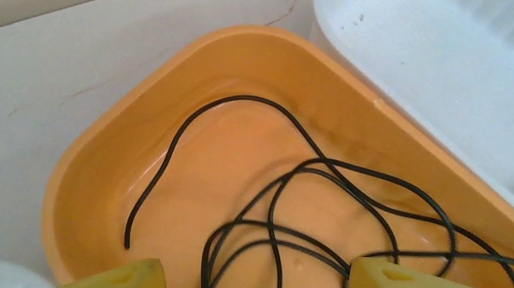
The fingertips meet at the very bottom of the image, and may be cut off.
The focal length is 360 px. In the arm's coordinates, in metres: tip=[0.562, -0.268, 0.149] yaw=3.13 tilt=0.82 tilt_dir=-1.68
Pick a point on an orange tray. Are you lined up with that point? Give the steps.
Orange tray: pixel (97, 163)
Spot straight below the gripper: (235, 278)
Offset right in the image ≈ -0.072 m
Offset up in the image ≈ 0.054 m
Image right, in the arm's axes = (cos(yaw), sin(yaw)) = (cos(3.13), sin(3.13)) = (-1.000, 0.012)
Image up, in the arm's axes = (-sin(yaw), cos(yaw)) = (-0.012, -1.000)
Move = offset right * image right + offset up * image up = -0.072 * (-1.000, 0.012) + 0.054 * (-0.012, -1.000) = (0.071, -0.055) m
Target = tip + move = (0.562, -0.268) + (0.071, -0.055) = (0.633, -0.323) m
Length of the move = sqrt(0.071^2 + (-0.055)^2) = 0.090 m
Lined up (within 0.02 m)? 0.090 >= 0.02, so no
